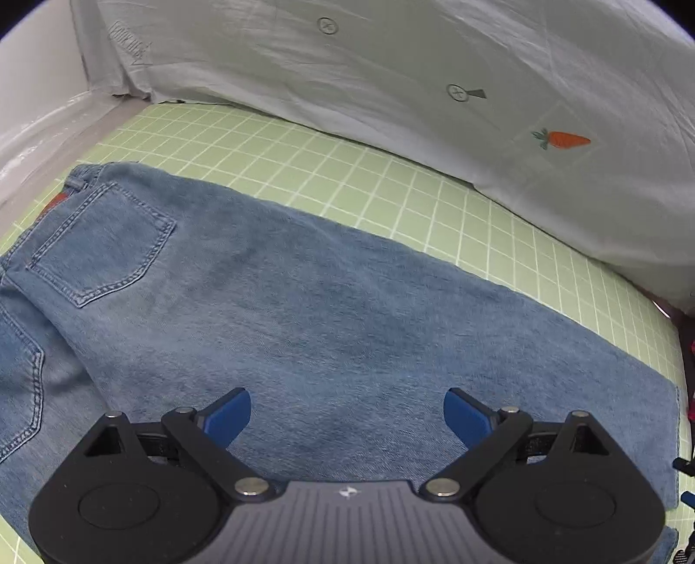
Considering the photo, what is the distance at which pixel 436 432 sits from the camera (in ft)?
0.711

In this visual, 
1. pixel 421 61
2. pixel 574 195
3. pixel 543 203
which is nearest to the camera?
pixel 421 61

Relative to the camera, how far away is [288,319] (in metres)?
0.252

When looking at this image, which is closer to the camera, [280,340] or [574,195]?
[280,340]

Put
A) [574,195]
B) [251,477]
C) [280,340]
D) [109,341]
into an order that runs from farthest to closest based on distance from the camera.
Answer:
[574,195]
[280,340]
[109,341]
[251,477]

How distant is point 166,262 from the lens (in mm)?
243

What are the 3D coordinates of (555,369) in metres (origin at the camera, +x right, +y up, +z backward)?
(0.207, -0.062, -0.273)

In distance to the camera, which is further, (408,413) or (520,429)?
(408,413)

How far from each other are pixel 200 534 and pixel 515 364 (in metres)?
0.286

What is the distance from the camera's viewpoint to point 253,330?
241mm

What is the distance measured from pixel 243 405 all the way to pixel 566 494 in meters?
0.114

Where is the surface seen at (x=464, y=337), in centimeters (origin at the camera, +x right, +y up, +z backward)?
(10.2, -2.6, -27.4)

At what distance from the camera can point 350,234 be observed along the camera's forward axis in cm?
31.3

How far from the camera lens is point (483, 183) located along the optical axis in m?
0.409

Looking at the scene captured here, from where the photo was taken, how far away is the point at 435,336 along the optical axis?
269 millimetres

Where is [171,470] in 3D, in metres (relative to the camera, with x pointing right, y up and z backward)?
(-0.040, -0.036, -0.057)

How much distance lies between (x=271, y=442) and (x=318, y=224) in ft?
0.682

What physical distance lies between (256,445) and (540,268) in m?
0.383

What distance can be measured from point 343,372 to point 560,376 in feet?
0.722

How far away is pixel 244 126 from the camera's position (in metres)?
0.404

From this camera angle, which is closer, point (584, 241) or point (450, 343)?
point (450, 343)

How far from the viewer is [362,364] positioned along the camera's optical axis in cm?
24.6

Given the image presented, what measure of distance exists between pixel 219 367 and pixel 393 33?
398mm
